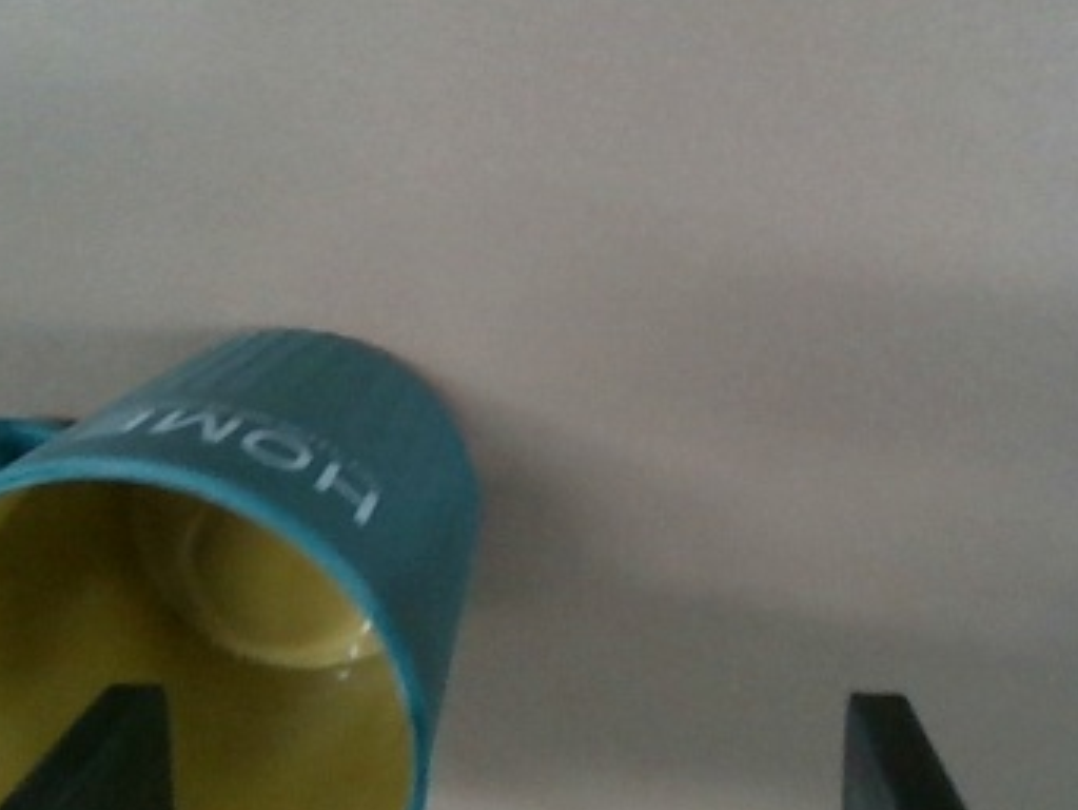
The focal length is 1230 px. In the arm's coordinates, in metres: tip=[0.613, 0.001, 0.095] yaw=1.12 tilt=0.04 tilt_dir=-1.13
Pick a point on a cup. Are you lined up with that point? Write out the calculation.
Cup: at (26, 605)
Spot straight below the gripper: (554, 501)
Gap right in the image ≈ -0.089 m
Gap up in the image ≈ -0.003 m
Image right, in the arm's axes = (cos(yaw), sin(yaw)) = (cos(1.12), sin(1.12)) = (0.436, 0.900)
Image up, in the arm's axes = (-sin(yaw), cos(yaw)) = (-0.900, 0.436)
Move = gap right × image right + gap up × image up = -0.089 × (0.436, 0.900) + (-0.003) × (-0.900, 0.436) = (-0.036, -0.081) m
Target = tip + move = (0.613, 0.001) + (-0.036, -0.081) = (0.577, -0.080) m
Distance to move = √((-0.036)² + (-0.081)²) = 0.089 m
Lined up (within 0.02 m)? 0.089 ≥ 0.02, so no
